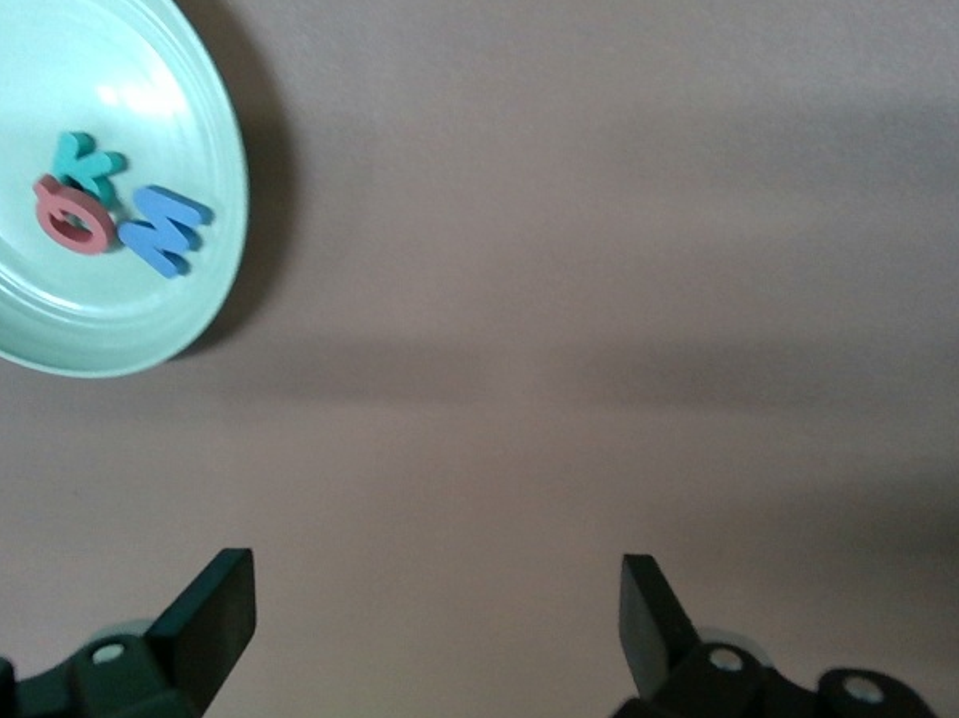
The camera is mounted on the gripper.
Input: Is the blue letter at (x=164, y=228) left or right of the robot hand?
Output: My answer: left.
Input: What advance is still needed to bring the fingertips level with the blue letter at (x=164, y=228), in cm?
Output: Something like 12.7 cm.
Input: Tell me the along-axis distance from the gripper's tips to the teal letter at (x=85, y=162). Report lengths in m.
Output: Approx. 0.122 m.
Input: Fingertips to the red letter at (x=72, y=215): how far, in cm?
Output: Close to 24.4 cm.
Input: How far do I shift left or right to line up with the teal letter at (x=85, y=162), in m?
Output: 0.164 m to the left.
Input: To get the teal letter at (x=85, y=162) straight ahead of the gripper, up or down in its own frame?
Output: Move the gripper up.
